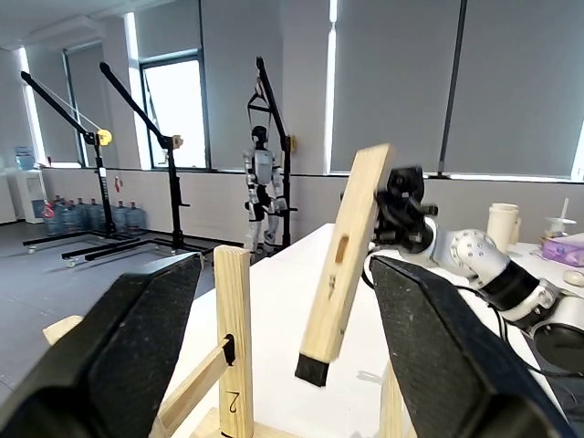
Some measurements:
Looking at the surface at (526, 282) and the surface at (396, 358), the one further back is the surface at (526, 282).
Seen from the camera, the surface at (398, 413) lies at a depth of 9.5 inches.
The surface at (474, 235) lies at roughly 13.7 inches from the camera.
From the surface at (245, 411) to the surface at (398, 413) it is 6.0 inches.
